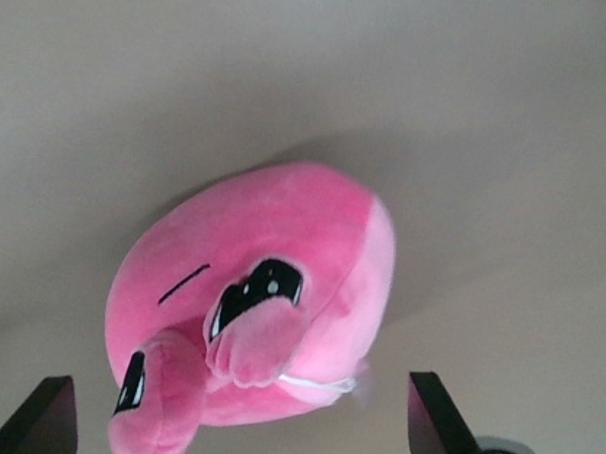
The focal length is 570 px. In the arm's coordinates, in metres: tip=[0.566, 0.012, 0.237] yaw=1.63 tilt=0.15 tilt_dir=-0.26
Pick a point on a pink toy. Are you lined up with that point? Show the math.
Pink toy: pixel (246, 307)
Where the gripper would land: (260, 275)
Error right in the picture ≈ -0.004 m
Error up in the picture ≈ -0.008 m
Picture right, in the arm's axes = (cos(yaw), sin(yaw)) = (cos(1.63), sin(1.63)) = (-0.059, 0.998)
Picture up, in the arm's axes = (-sin(yaw), cos(yaw)) = (-0.998, -0.059)
Move = error right × picture right + error up × picture up = -0.004 × (-0.059, 0.998) + (-0.008) × (-0.998, -0.059) = (0.008, -0.004) m
New position = tip + move = (0.566, 0.012) + (0.008, -0.004) = (0.574, 0.008) m
Length of the move = √(0.008² + (-0.004)²) = 0.009 m
Lined up (within 0.02 m)? 0.009 < 0.02, so yes
